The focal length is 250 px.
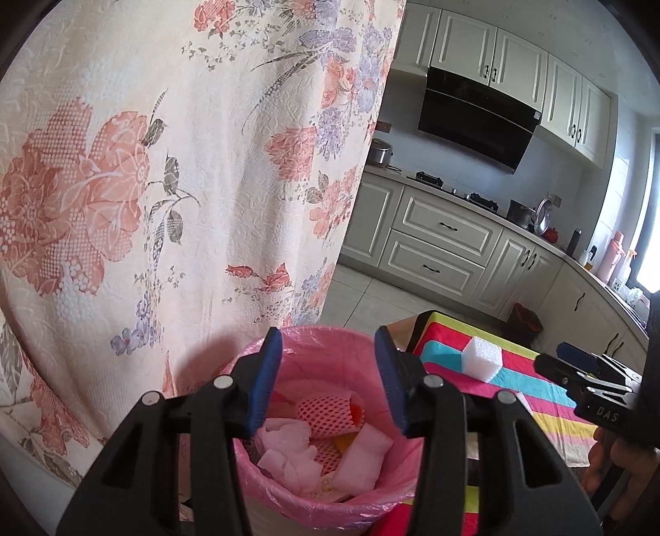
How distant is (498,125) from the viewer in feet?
4.451

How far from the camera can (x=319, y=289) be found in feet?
1.927

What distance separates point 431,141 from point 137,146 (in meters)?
2.222

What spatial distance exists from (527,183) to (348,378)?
7.373 ft

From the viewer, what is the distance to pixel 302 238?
416 mm

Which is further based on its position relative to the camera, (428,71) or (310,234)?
(428,71)

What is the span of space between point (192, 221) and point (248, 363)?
0.524 ft

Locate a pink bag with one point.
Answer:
(313, 490)

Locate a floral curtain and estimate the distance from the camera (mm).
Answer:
(185, 164), 165 mm

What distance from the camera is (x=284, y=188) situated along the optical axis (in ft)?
0.834

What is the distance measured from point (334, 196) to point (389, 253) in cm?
140.8

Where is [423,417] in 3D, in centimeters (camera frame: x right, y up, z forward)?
(2.9, -4.5, 6.5)

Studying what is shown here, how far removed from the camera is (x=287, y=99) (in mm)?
202

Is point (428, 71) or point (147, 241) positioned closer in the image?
point (147, 241)

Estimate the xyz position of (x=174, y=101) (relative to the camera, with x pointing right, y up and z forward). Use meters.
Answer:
(-0.104, 0.115, 0.119)

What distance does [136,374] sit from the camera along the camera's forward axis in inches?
4.99

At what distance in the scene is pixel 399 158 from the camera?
77.98 inches

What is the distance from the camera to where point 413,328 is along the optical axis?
0.628m

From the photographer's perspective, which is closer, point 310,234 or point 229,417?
point 229,417
